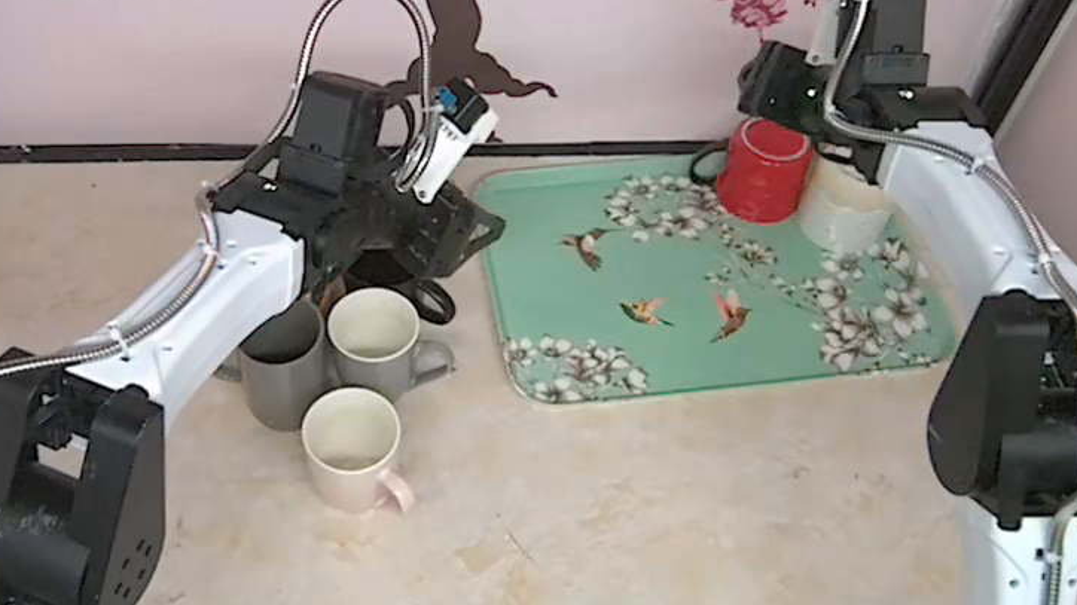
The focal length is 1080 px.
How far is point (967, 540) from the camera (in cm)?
65.1
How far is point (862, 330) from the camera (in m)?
1.08
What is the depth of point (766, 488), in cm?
97.2
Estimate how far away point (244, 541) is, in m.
0.94
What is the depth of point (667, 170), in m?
1.21
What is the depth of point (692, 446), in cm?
99.8
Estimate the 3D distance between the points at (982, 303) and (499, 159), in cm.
69.1
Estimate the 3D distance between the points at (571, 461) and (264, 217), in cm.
44.3
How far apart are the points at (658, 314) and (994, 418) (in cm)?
48.8
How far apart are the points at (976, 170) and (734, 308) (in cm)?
41.2
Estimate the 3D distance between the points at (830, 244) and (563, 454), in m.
0.40
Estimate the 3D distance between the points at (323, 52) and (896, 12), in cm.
42.4
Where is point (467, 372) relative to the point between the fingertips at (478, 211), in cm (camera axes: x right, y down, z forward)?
-0.3, 15.1, 11.7
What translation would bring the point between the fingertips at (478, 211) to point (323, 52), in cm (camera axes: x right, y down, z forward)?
-11.7, -10.3, -18.4
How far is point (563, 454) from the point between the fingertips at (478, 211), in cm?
24.3
